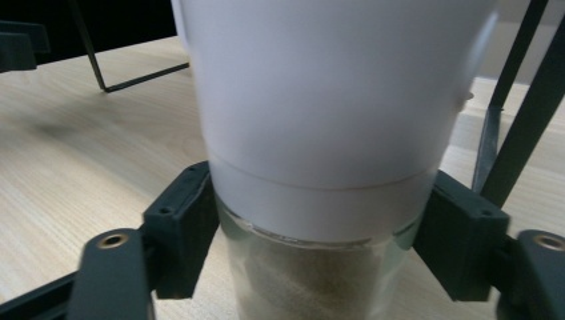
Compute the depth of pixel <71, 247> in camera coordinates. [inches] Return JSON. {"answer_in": 8.4}
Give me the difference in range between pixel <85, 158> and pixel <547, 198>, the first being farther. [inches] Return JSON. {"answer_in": 2.0}
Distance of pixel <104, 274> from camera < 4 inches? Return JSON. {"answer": true}
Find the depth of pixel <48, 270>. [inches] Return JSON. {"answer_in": 7.8}
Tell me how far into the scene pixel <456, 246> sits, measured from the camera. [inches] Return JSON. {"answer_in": 2.9}
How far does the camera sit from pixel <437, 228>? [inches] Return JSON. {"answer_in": 3.2}
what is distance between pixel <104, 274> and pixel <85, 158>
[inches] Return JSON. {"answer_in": 12.5}
